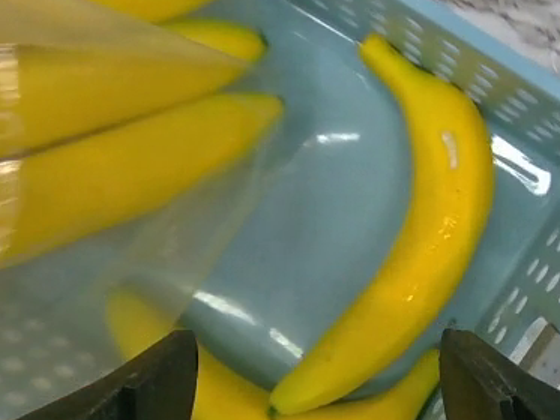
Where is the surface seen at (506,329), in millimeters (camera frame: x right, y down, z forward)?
(89, 47, 222)

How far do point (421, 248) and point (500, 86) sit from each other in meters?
0.07

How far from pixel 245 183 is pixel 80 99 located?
3.27 inches

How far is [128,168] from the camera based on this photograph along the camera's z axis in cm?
21.5

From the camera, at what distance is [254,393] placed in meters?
0.26

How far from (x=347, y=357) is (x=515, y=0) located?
169 mm

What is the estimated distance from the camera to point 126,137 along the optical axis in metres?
0.22

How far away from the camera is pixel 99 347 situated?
0.895 feet

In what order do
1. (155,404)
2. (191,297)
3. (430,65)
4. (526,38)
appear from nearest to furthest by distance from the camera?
1. (155,404)
2. (430,65)
3. (526,38)
4. (191,297)

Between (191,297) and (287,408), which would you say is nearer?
(287,408)

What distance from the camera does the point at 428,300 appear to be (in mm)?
231

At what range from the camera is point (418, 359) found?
0.867ft

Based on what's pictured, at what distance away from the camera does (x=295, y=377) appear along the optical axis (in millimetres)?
249

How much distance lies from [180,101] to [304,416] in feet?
0.46

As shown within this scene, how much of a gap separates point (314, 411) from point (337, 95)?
0.14 meters

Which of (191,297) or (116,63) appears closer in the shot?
(116,63)

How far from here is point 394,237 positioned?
0.27 meters

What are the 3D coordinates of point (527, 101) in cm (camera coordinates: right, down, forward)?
(8.4, -3.7, 19.6)

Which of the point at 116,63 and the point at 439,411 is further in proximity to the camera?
the point at 439,411

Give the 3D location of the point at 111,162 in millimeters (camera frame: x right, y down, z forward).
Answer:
(-57, -16, 213)

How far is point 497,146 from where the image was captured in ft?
0.85

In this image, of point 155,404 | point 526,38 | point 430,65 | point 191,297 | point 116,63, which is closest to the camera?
point 155,404

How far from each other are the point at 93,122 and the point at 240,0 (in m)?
0.10
